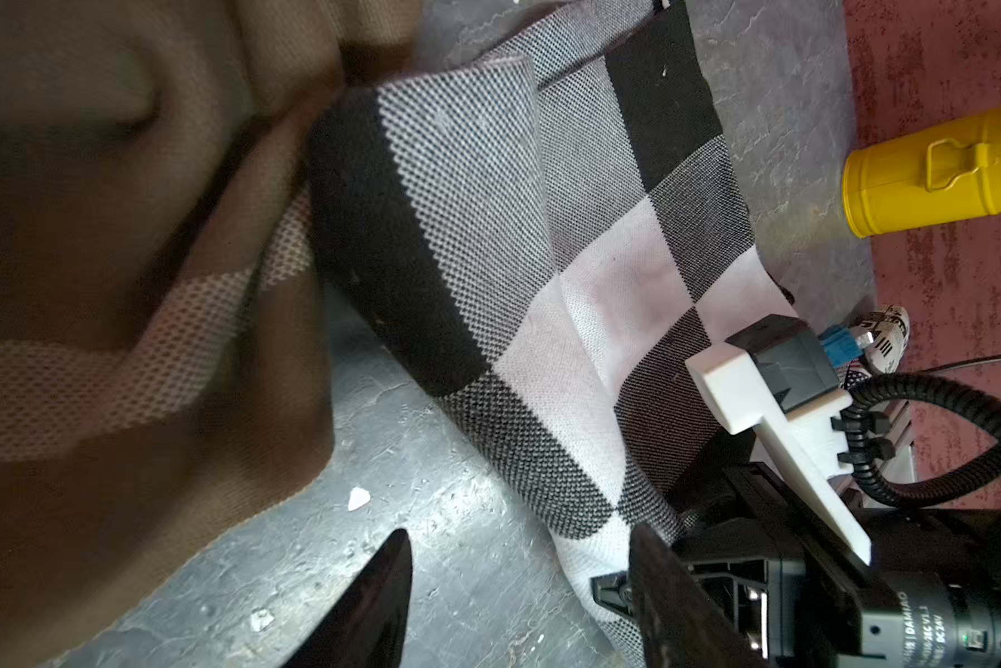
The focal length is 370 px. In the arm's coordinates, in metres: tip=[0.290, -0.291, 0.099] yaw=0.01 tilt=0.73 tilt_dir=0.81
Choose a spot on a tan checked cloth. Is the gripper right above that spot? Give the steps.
Tan checked cloth: pixel (160, 367)
Where the gripper would land: (422, 457)
Offset right in the picture ≈ -0.081 m
Offset up in the picture ≈ 0.042 m
Picture right, in the arm's axes = (cos(yaw), sin(yaw)) = (cos(0.01), sin(0.01)) = (1.000, 0.010)
Picture up, in the arm's axes = (-sin(yaw), cos(yaw)) = (-0.010, 1.000)
Move = offset right * picture right + offset up * picture up = -0.081 * (1.000, 0.010) + 0.042 * (-0.010, 1.000) = (-0.081, 0.041) m
Target = tip + move = (0.290, -0.291) + (-0.081, 0.041) = (0.209, -0.250) m
Distance to move = sqrt((-0.081)^2 + 0.041^2) = 0.091 m
Lined up (within 0.02 m)? 0.091 >= 0.02, so no
